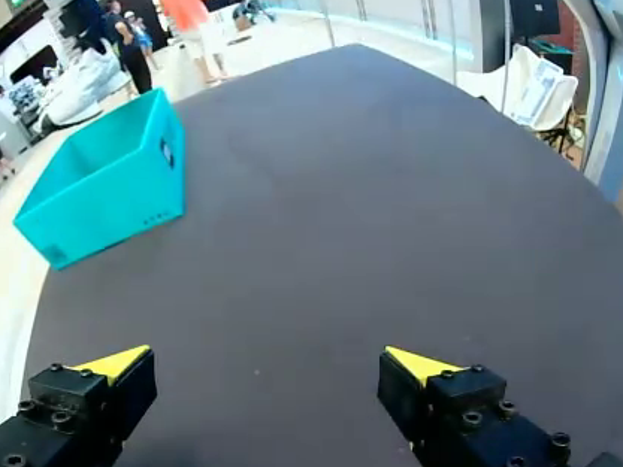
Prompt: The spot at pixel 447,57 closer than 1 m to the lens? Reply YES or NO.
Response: NO

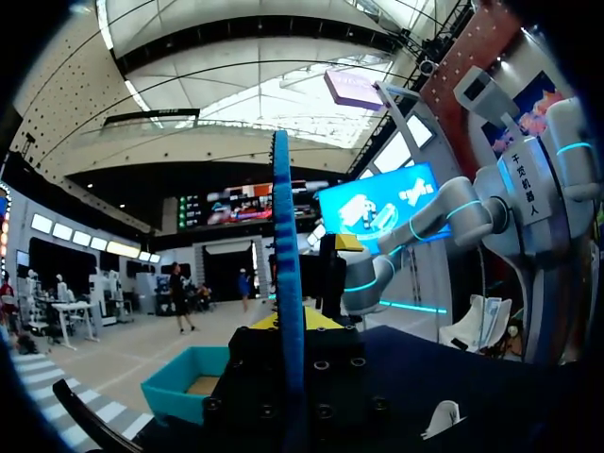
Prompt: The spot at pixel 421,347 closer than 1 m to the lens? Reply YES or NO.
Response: YES

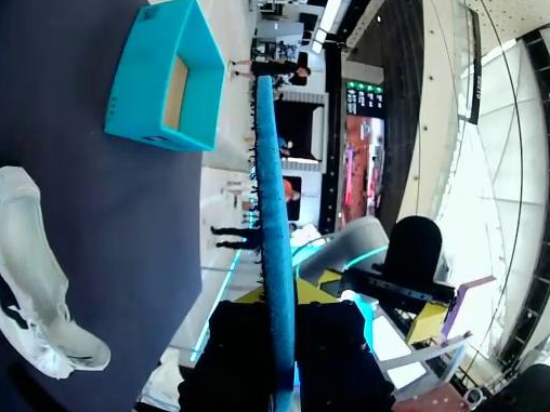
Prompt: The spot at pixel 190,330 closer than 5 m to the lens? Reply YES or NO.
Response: YES

